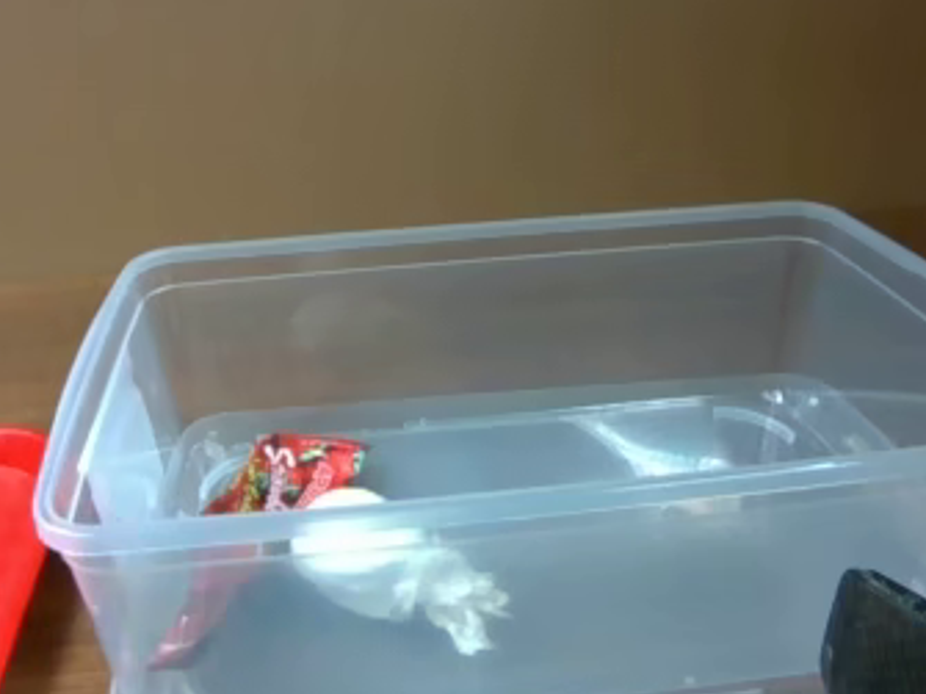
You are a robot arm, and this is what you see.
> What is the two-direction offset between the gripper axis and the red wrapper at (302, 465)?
4.2 cm left; 16.3 cm down.
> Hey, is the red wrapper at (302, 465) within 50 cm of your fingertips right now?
Yes.
